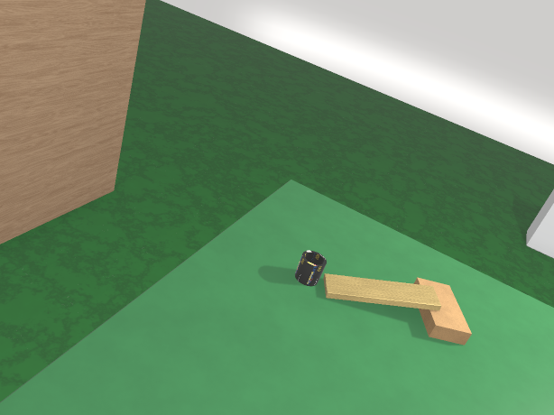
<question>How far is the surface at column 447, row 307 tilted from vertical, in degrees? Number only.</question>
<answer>90</answer>
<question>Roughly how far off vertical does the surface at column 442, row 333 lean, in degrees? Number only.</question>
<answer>0</answer>
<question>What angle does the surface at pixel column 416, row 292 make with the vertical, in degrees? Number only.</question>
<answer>81</answer>
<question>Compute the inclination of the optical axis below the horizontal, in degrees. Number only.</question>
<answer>28</answer>
